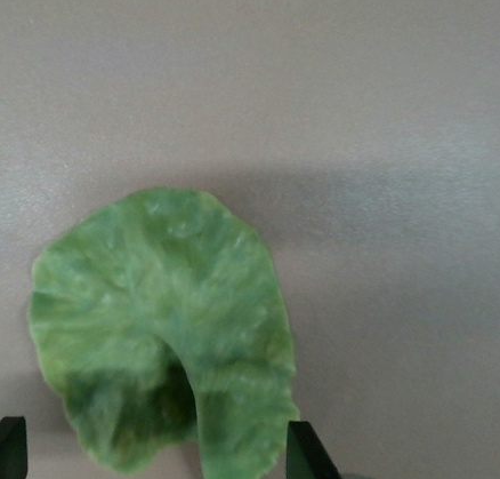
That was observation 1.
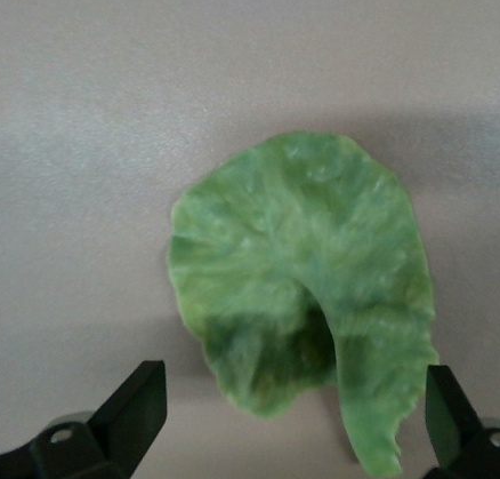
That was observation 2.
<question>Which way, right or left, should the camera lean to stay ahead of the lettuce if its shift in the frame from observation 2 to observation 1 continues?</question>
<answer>Left.</answer>
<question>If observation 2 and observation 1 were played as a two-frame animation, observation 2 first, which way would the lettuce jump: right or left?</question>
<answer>Left.</answer>
